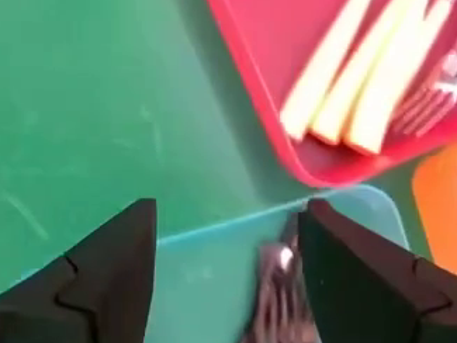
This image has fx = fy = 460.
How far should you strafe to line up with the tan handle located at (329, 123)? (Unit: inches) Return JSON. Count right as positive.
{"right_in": 2.9}

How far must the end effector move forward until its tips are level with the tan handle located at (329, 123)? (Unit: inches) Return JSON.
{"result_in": 6.2}

